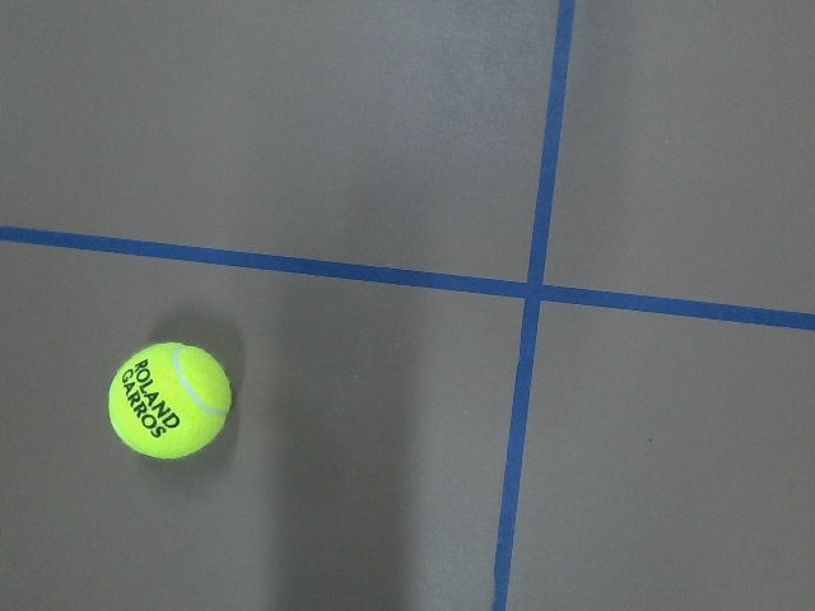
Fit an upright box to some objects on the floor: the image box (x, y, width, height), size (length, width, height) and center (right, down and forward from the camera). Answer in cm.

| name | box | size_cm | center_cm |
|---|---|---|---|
| yellow tennis ball | [108, 342, 124, 116] | [6.3, 6.1, 6.6] | [-13.7, 5.5, 35.9] |

